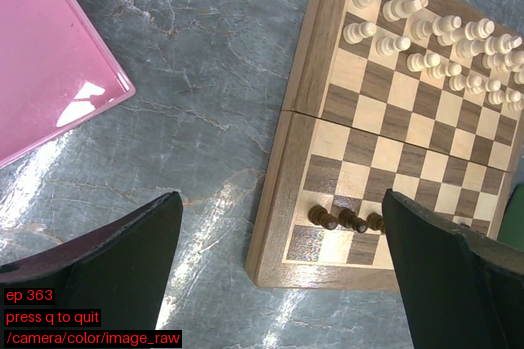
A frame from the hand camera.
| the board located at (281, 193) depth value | 0.28 m |
